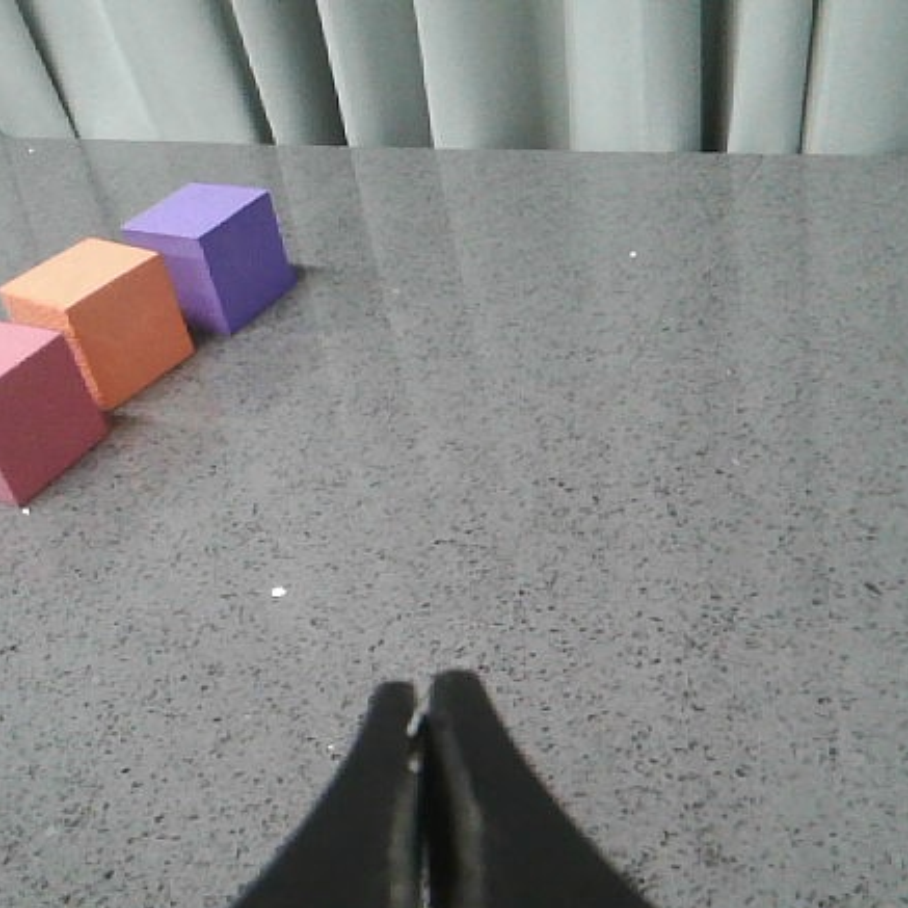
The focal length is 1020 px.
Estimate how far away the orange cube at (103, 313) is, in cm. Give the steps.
Real size ≈ 8.1 cm
Opposite edges: (63, 253), (149, 382)
Size in the image = sqrt((149 - 63)^2 + (382 - 253)^2) = 155 px
Distance = focal length * real size / size in the image = 1020 * 8.1 / 155 = 53.3 cm
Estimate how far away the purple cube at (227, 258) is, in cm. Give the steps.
Real size ≈ 8.1 cm
Opposite edges: (178, 192), (265, 308)
Size in the image = sqrt((265 - 178)^2 + (308 - 192)^2) = 145 px
Distance = focal length * real size / size in the image = 1020 * 8.1 / 145 = 57.0 cm
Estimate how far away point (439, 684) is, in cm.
11.3
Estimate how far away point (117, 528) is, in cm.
44.7
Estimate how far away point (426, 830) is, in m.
0.097
